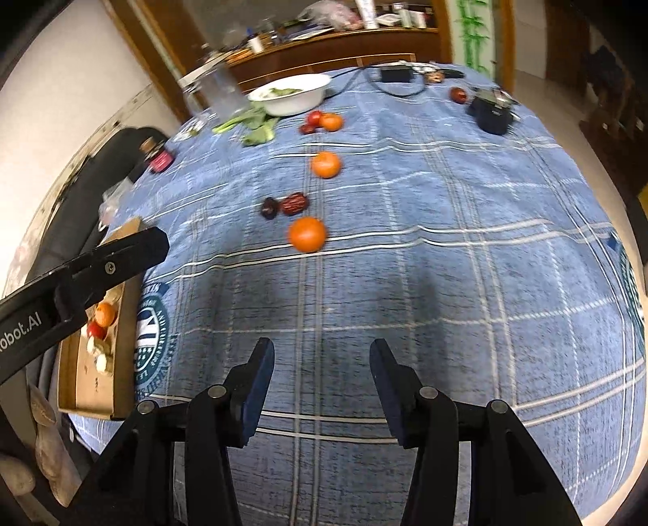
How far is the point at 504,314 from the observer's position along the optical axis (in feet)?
0.50

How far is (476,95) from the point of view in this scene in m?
0.23

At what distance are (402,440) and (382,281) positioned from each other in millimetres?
145

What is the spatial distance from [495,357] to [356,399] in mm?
108

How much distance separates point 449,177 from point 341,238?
4.99 inches

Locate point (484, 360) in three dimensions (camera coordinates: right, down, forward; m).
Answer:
(0.119, 0.059, 0.144)

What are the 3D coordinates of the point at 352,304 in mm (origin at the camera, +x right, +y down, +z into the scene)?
(26, 20, 196)

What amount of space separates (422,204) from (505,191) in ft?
0.34

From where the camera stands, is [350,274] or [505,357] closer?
[505,357]

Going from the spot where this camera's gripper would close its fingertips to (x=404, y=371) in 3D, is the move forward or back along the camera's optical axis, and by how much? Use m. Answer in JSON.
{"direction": "back", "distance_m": 0.040}

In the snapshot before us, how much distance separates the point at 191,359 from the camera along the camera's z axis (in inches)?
8.10

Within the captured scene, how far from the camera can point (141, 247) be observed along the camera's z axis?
9.3cm

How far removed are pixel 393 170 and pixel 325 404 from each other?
23.2 centimetres

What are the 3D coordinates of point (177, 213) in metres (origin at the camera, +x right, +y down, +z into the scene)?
(-0.228, -0.105, 0.339)

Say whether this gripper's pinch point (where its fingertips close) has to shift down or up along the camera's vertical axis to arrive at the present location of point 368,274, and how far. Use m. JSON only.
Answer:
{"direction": "up", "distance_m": 0.041}

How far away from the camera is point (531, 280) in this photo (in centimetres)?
15.5

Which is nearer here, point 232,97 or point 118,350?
point 118,350

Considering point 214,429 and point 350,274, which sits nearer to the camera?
point 214,429

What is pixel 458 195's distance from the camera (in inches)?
8.01

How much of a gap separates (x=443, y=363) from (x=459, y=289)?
0.199 feet

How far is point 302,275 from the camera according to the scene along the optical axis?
8.75 inches

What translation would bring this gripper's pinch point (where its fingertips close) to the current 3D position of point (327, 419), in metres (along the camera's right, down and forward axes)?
(0.004, 0.064, 0.028)

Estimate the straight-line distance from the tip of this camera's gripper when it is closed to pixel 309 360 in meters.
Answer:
0.06

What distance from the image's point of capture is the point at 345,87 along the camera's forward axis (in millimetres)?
402

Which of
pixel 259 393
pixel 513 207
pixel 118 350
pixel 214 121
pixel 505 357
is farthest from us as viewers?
pixel 214 121

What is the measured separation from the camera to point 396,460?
0.13 metres

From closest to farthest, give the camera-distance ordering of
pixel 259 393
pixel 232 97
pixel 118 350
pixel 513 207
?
1. pixel 259 393
2. pixel 513 207
3. pixel 118 350
4. pixel 232 97
